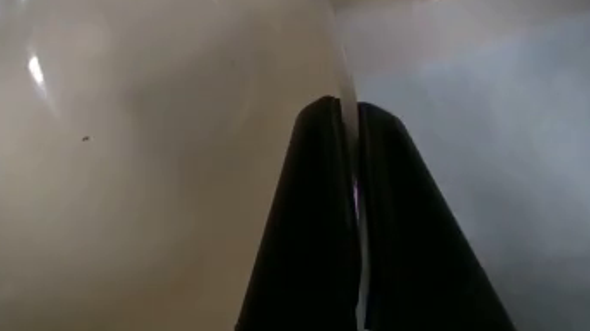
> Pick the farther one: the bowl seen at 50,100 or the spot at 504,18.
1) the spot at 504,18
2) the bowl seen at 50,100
1)
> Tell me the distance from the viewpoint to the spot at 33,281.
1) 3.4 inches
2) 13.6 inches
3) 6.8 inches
3)
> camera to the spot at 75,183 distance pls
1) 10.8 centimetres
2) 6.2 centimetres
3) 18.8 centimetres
3)
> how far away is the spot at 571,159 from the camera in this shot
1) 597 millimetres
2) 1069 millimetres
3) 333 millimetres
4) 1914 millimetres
1)
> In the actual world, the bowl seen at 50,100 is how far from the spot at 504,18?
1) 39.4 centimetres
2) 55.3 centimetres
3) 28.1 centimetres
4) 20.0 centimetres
1)
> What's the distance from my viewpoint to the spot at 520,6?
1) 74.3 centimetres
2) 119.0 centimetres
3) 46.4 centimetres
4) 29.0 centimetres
3)
